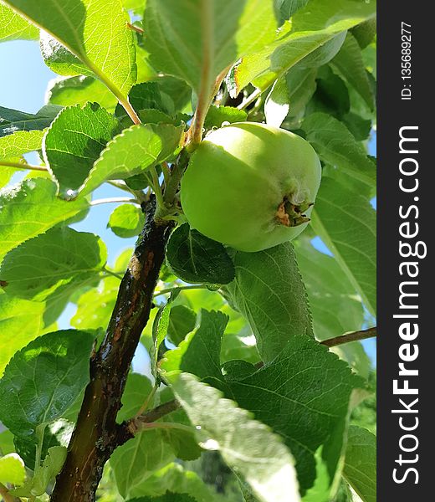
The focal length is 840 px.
If you measured straight from the green leaf at x=299, y=398 to the unripe apple at x=251, y=186 with a ruler, what would you get in centimeters? Answer in JSON. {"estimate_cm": 7.6}
Is it the case that the tree branch at x=350, y=337 is closer to the camera than the green leaf at x=299, y=398? Answer in JSON. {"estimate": false}
Which is closer to the camera if you compare the unripe apple and the small branch at x=150, y=416? Answer in JSON. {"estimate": "unripe apple"}
